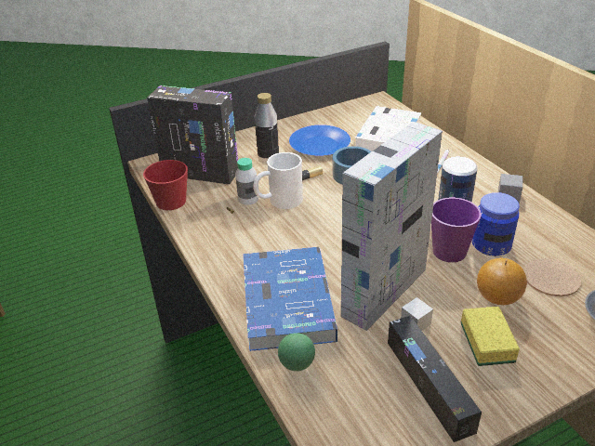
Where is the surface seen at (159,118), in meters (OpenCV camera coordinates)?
(-0.295, -0.223, 1.327)

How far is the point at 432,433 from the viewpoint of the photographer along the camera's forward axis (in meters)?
0.87

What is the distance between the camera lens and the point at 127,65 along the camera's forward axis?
3.54 m

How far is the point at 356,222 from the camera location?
0.91 m

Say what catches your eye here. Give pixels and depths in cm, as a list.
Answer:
- book (384, 126): 150.9 cm
- cup (167, 191): 127.2 cm

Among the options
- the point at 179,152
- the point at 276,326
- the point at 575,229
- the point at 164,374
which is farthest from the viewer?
the point at 164,374

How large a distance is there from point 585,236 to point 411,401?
0.54 m

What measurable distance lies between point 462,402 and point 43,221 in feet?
6.40

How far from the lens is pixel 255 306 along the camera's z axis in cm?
103.3

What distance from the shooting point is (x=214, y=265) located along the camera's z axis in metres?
1.17

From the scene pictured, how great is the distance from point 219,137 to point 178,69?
7.632 ft

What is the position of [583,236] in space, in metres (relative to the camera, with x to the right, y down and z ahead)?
(0.551, 0.026, 1.198)

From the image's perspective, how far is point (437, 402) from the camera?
87.1cm

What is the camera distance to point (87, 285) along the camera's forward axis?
6.794 feet

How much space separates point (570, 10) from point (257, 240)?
8.667 feet

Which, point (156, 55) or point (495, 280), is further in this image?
point (156, 55)

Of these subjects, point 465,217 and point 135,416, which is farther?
point 135,416

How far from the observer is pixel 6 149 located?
282.2 cm
